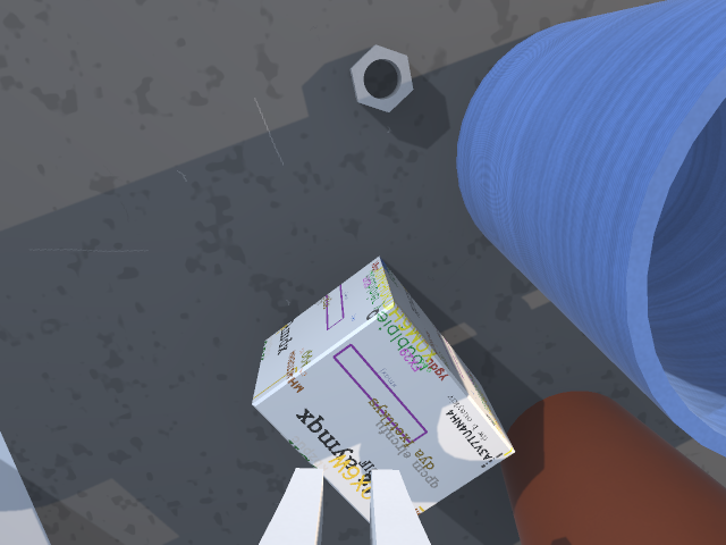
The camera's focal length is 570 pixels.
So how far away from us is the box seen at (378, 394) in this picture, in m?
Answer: Its depth is about 0.155 m.
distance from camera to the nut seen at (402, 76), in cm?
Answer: 15.9 cm from the camera.
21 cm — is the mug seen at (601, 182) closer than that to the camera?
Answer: yes
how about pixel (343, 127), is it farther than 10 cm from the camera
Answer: yes
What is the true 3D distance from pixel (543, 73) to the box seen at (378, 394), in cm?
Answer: I get 9.1 cm.
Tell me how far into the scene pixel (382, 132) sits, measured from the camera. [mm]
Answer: Close to 172 mm.
